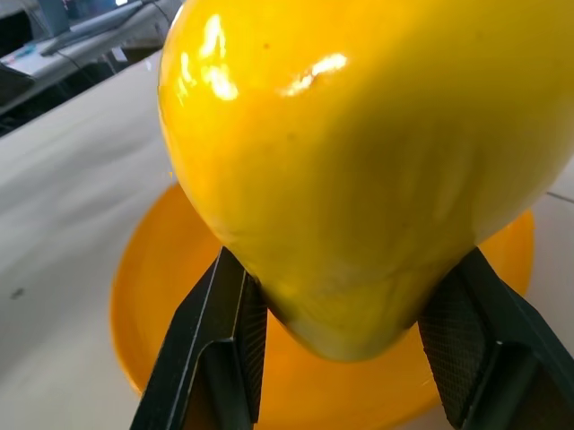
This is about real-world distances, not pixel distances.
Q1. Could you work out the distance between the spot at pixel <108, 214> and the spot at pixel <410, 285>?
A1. 289 mm

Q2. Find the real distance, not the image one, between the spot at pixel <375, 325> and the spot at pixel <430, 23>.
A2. 51 mm

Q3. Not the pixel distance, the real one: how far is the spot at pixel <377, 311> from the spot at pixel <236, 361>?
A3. 27 mm

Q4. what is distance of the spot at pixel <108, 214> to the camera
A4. 296 mm

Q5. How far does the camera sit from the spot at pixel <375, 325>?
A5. 68 mm

